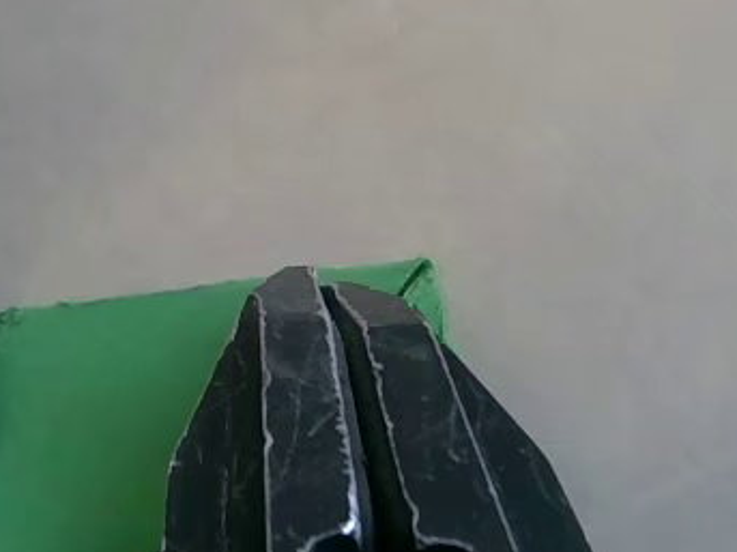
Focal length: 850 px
1. Tell me the distance from the viewpoint to point (475, 495).
Options: 12 mm | 37 mm | 21 mm | 64 mm
64 mm
2. What's the distance from my viewpoint to point (291, 33)?
Options: 203 mm | 141 mm
141 mm
3. Can you measure point (168, 175) to point (291, 33)?
Options: 54 mm | 35 mm
35 mm
4. Of point (11, 482) and point (41, 5), which has the smaller depth?
Options: point (41, 5) | point (11, 482)
point (11, 482)
5. Is point (205, 1) nearer to the camera than point (426, 351), or the other way round?
Options: point (426, 351) | point (205, 1)
point (426, 351)
6. I'm wondering how far point (11, 482) is from point (475, 495).
Options: 59 mm | 108 mm | 18 mm | 33 mm
59 mm
